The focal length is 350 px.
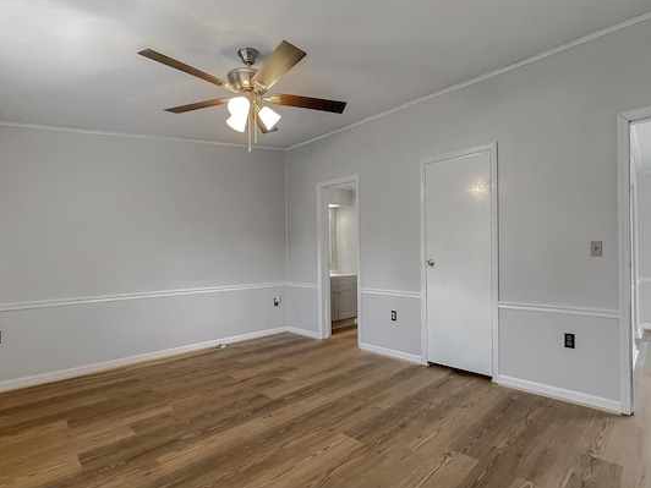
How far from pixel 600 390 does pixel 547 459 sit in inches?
35.6

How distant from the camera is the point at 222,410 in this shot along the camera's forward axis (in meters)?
2.75

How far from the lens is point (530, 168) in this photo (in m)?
2.76

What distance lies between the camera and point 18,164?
3730mm

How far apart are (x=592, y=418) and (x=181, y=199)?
4.63 metres

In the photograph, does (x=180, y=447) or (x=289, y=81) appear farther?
(x=289, y=81)

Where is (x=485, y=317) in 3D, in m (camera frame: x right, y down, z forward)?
(1.46, 0.67, 3.06)

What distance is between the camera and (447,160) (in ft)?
11.0

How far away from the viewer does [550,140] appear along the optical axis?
2.65 m

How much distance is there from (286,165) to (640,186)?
562cm

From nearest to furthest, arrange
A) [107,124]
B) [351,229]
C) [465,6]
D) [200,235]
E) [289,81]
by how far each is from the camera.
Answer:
[465,6]
[289,81]
[107,124]
[200,235]
[351,229]

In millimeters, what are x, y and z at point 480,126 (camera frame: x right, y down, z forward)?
(1404, -1057, 3080)

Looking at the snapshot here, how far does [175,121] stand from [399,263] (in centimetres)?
286

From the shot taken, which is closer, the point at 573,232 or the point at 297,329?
the point at 573,232

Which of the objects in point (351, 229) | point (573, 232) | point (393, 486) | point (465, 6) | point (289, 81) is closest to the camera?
point (393, 486)

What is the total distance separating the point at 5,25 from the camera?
2267 millimetres

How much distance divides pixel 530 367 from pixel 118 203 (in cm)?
452

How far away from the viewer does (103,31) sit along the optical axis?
92.4 inches

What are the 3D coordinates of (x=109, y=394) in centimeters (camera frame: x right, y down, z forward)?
(-190, 134, 321)

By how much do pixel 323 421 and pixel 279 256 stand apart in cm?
308

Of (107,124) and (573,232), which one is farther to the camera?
(107,124)

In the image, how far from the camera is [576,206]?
2.51m

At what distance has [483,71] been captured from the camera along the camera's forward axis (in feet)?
9.60
